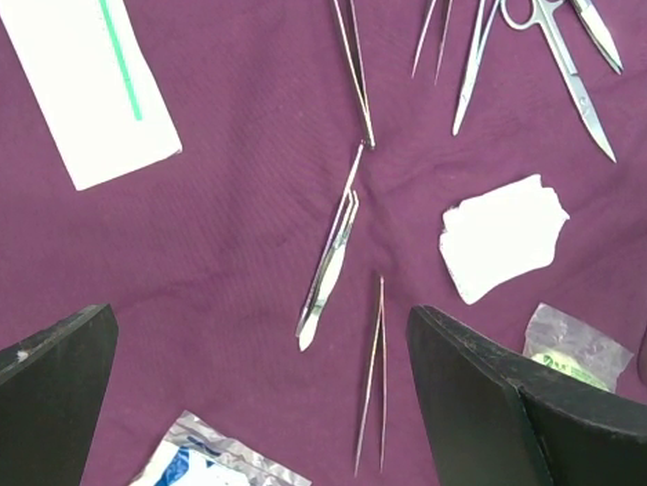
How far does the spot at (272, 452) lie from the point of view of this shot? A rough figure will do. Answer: Approx. 0.32 metres.
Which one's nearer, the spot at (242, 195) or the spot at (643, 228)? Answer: The spot at (242, 195).
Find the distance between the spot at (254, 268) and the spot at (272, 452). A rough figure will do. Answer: Approx. 0.11 metres.
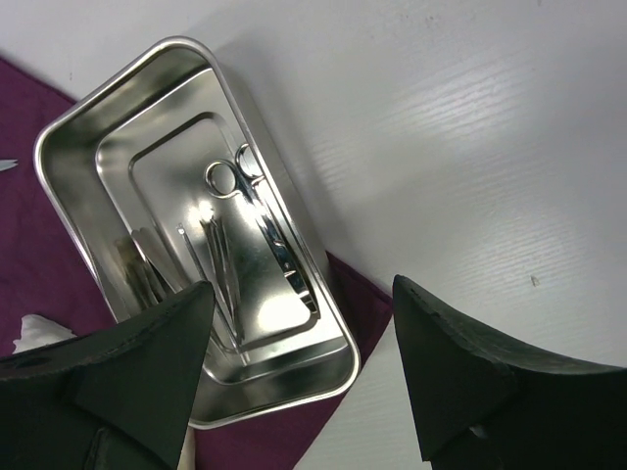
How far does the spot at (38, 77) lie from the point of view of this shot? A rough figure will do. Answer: Approx. 0.30 metres.
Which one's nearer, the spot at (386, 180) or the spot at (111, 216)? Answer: The spot at (386, 180).
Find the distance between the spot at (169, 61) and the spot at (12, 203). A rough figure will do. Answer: Approx. 0.22 metres.
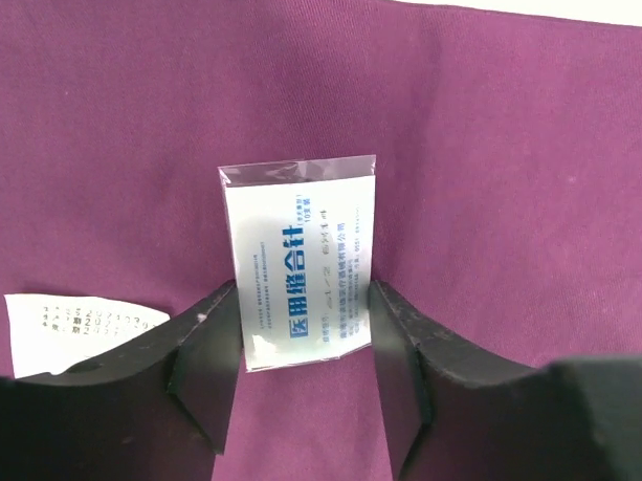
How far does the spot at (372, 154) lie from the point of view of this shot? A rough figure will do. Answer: Approx. 0.14 metres.
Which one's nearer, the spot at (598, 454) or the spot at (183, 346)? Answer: The spot at (598, 454).
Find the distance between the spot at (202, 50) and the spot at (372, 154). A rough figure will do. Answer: Approx. 0.06 metres.
